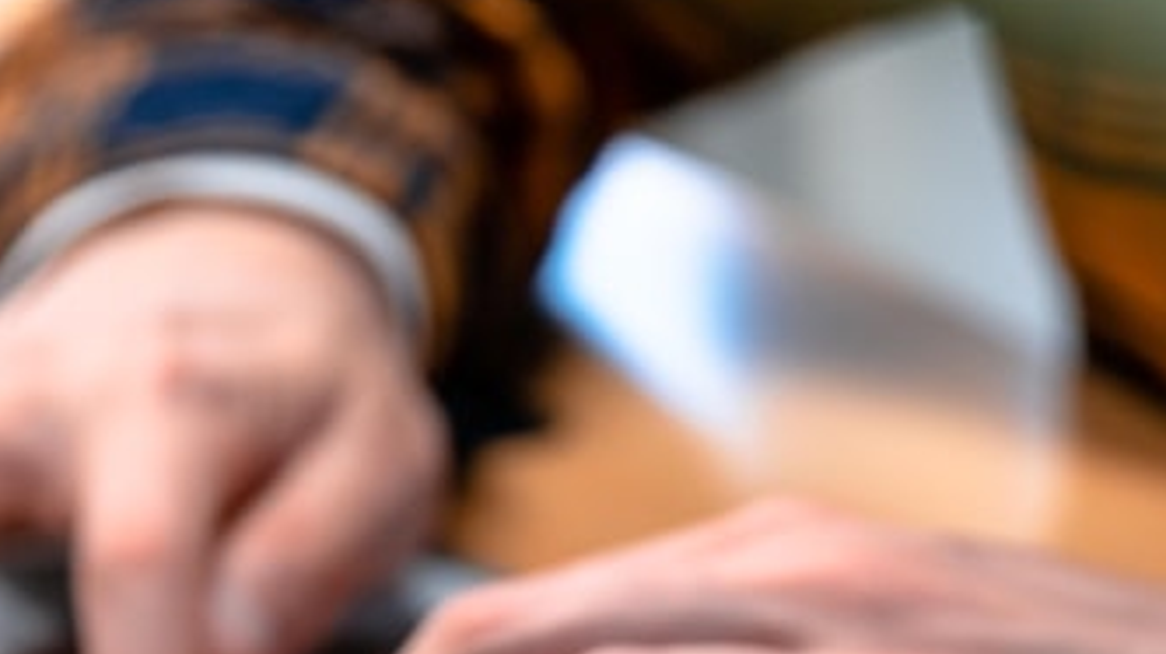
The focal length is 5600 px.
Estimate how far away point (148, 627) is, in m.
0.895
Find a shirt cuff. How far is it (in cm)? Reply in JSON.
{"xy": [225, 190], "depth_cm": 105.2}
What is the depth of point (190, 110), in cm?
107.1
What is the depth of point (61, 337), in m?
0.975
